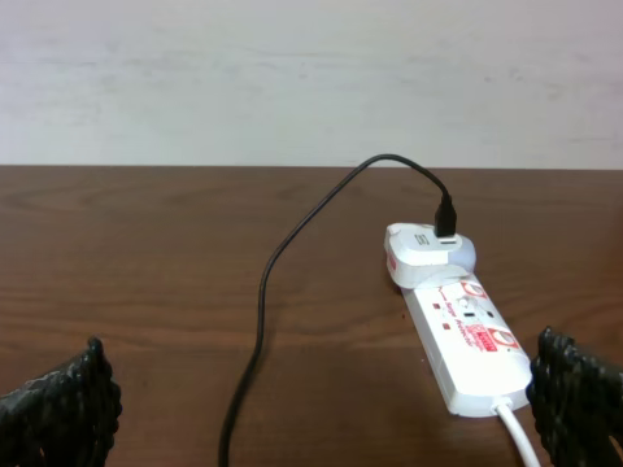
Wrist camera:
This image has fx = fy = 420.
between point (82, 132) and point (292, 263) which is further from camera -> Comparing how far point (82, 132) and point (292, 263) are from the camera, the farther is point (82, 132).
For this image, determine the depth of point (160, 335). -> Relative to the camera, point (160, 335) sits at a depth of 33.1cm.
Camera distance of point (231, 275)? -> Measured from the camera, point (231, 275) is 39.9cm away.
